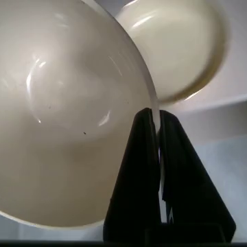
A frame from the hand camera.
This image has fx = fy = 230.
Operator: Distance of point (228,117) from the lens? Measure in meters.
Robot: about 0.545 m
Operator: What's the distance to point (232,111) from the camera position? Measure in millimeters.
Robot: about 544 mm
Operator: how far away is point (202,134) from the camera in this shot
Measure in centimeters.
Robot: about 56.2 cm
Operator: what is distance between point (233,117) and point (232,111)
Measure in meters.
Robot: about 0.015 m
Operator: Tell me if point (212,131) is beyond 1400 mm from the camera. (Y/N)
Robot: N
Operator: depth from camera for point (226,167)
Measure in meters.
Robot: about 0.623 m
